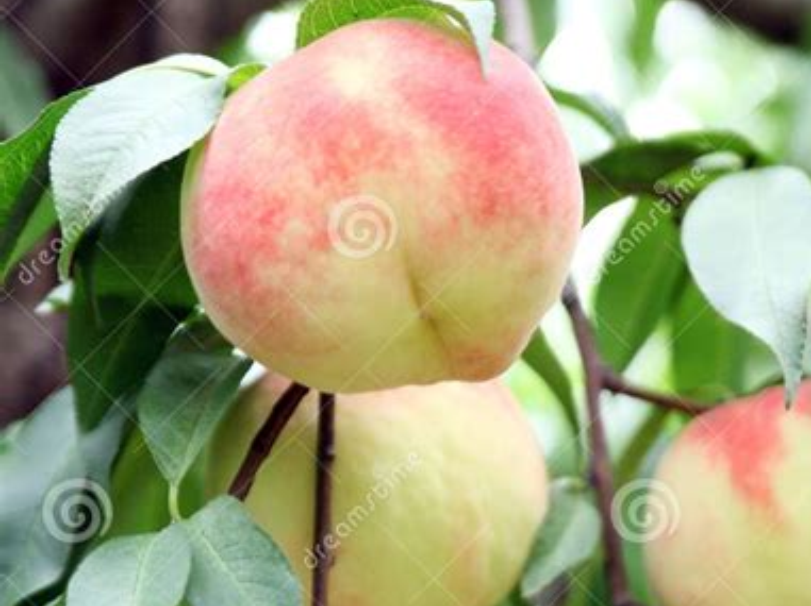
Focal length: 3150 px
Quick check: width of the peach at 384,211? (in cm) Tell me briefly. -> 8.1 cm
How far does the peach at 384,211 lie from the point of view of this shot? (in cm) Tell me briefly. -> Estimated at 63.2 cm.
